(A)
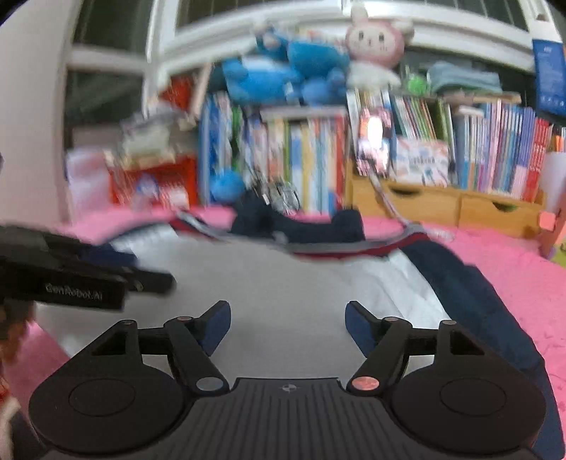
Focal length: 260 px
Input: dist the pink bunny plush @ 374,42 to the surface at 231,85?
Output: It's about 36.6 cm.
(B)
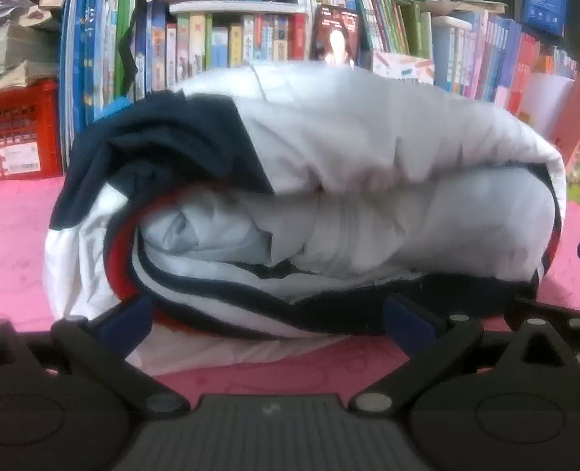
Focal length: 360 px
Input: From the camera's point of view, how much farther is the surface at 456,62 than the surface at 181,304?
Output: The surface at 456,62 is farther by 36.7 cm.
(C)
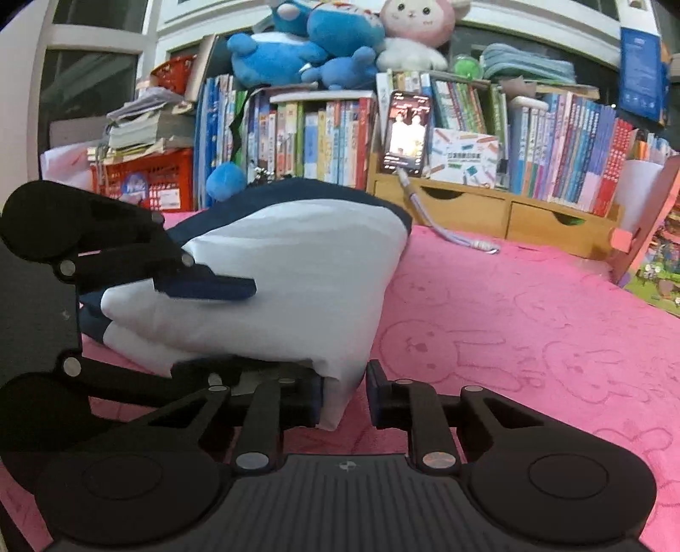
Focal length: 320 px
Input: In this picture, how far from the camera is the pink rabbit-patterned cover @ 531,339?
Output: That's 23.1 cm.
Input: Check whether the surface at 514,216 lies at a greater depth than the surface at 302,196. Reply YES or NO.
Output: YES
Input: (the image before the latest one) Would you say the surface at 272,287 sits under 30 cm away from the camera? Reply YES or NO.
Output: YES
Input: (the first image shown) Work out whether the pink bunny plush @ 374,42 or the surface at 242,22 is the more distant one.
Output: The surface at 242,22 lies farther out.
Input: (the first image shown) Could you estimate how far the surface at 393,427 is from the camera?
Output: The surface at 393,427 sits about 4.0 cm away.
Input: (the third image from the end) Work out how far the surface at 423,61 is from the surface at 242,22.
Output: The distance is about 55.6 cm.
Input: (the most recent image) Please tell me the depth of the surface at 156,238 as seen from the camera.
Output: It's about 12.8 cm away.
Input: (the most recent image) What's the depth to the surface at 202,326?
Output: Looks like 14.8 cm.
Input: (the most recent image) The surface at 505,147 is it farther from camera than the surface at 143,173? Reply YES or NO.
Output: NO
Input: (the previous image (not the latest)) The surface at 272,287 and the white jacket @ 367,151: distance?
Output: I'd say 8.5 cm.
